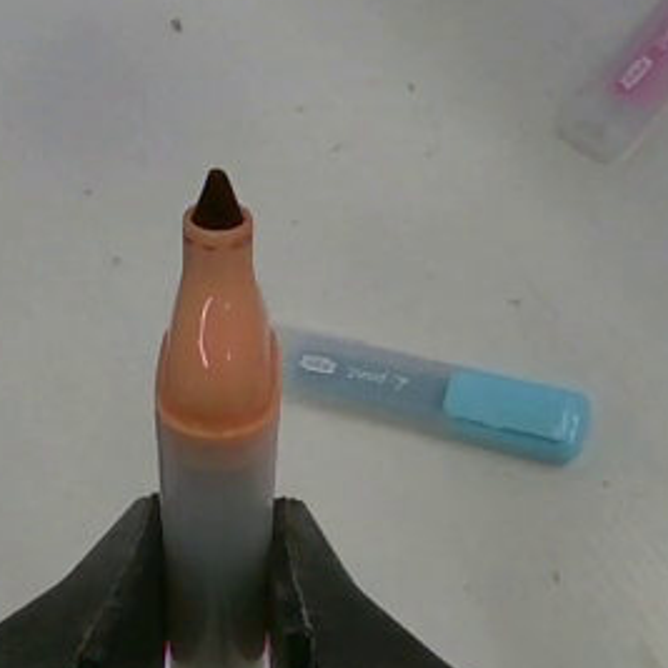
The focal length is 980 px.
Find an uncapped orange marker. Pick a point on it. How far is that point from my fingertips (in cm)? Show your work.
Where the fingertips would meet: pixel (221, 524), depth ≈ 14.9 cm
Uncapped orange marker: pixel (213, 459), depth ≈ 11.3 cm
Ahead = object depth - fingertip depth = 11.3 - 14.9 = -3.6 cm
Right of the fingertips ≈ 0.1 cm
Down from the fingertips ≈ -1.2 cm
Straight-line distance = √(ahead² + right² + down²) = √((-3.6)² + 0.1² + (-1.2)²) = 3.8 cm
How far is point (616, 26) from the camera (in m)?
0.351
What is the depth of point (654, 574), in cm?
30.7
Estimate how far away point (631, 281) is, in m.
0.329
